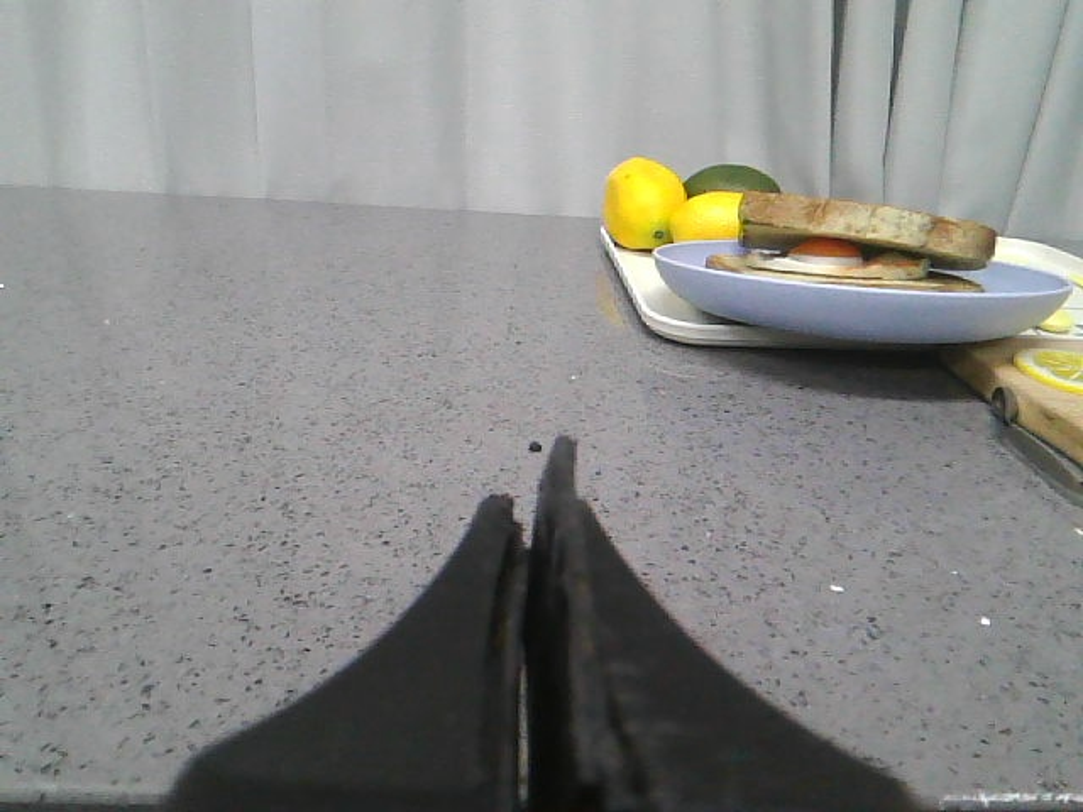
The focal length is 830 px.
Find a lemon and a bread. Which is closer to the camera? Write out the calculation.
Lemon: pixel (645, 190), depth ≈ 62.6 cm
Bread: pixel (775, 219), depth ≈ 46.1 cm
Depths: 46.1 < 62.6
Answer: bread
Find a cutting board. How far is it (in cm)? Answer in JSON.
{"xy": [1051, 413], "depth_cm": 36.9}
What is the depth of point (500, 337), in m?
0.466
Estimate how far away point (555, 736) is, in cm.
8.3
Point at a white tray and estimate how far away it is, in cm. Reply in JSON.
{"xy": [664, 312], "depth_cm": 51.2}
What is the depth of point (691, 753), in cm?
6.1
